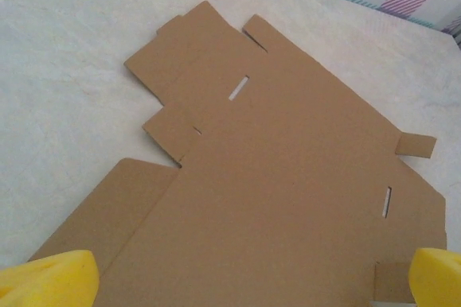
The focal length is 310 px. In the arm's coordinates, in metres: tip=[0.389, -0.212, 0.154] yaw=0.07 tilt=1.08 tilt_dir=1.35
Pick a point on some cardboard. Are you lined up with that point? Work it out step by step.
Cardboard: at (260, 242)
Where the gripper would land if lowered straight down: (153, 304)
Offset right in the image ~ 0.075 m
Offset up in the image ~ 0.046 m
Image right, in the arm's axes = (cos(yaw), sin(yaw)) = (cos(0.07), sin(0.07)) = (0.998, 0.070)
Image up, in the arm's axes = (-sin(yaw), cos(yaw)) = (-0.070, 0.998)
Move = offset right * image right + offset up * image up = 0.075 * (0.998, 0.070) + 0.046 * (-0.070, 0.998) = (0.072, 0.051) m
Goal = tip + move = (0.389, -0.212) + (0.072, 0.051) = (0.461, -0.161) m
Distance to move = sqrt(0.072**2 + 0.051**2) = 0.088 m
Lined up (within 0.02 m)? 0.088 >= 0.02, so no
